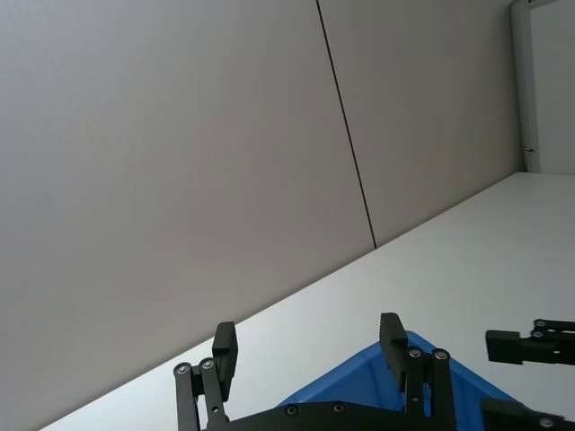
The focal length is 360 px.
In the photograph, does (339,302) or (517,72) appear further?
(517,72)

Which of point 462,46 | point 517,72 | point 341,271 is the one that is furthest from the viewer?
point 517,72

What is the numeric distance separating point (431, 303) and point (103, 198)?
45.0 centimetres

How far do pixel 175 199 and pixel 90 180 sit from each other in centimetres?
10.7

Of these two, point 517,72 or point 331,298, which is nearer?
point 331,298

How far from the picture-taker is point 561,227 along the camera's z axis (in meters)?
0.552

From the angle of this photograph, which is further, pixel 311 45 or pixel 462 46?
pixel 462 46

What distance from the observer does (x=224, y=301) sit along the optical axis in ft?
1.783

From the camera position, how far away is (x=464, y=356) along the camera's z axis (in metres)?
0.378

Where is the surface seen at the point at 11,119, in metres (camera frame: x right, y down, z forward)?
(-0.314, -0.102, 0.396)

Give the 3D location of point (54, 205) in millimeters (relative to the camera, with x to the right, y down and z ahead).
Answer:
(-283, -6, 423)

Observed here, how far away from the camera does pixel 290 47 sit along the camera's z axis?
0.531m

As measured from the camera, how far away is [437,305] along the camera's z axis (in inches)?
18.30

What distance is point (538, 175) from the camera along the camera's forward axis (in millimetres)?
755

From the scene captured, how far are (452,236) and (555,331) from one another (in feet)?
1.445

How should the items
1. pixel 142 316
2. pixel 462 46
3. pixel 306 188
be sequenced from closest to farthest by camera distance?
1. pixel 142 316
2. pixel 306 188
3. pixel 462 46

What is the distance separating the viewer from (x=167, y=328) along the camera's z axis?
1.670 feet

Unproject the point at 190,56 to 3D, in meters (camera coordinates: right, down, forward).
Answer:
(-0.131, -0.207, 0.472)

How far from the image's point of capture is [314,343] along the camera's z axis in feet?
1.521

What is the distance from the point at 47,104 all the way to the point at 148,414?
1.269 feet

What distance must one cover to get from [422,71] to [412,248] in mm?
323

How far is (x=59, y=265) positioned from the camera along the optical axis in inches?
17.08

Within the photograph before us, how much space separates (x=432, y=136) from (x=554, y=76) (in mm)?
261
